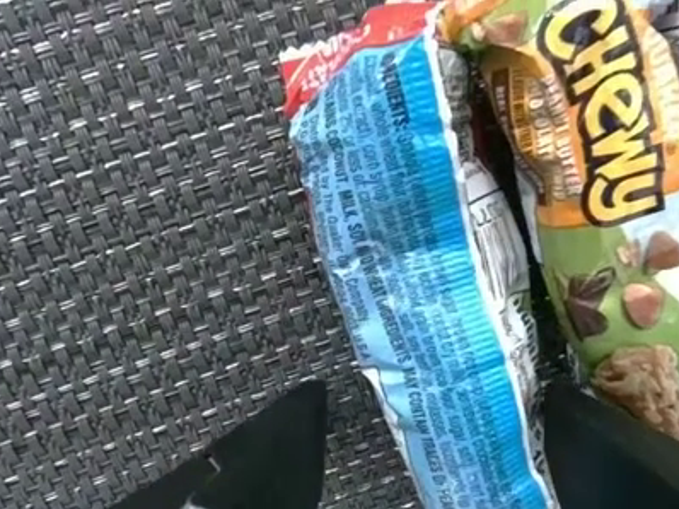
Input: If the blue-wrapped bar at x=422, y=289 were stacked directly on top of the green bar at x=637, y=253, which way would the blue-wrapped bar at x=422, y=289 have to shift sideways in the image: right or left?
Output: right
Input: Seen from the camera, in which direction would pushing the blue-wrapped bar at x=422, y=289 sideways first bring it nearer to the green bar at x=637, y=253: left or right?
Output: right
